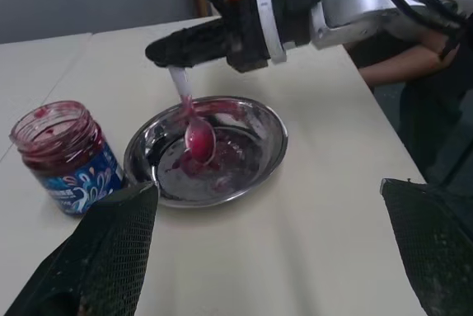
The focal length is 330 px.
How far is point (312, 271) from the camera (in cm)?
21.0
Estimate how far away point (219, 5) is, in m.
0.25
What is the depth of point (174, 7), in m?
0.84
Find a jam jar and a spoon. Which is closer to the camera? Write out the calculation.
Jam jar: at (58, 139), depth ≈ 21.7 cm
Spoon: at (199, 136), depth ≈ 28.2 cm
Comparison: 21.7 < 28.2
Closer to the camera: jam jar
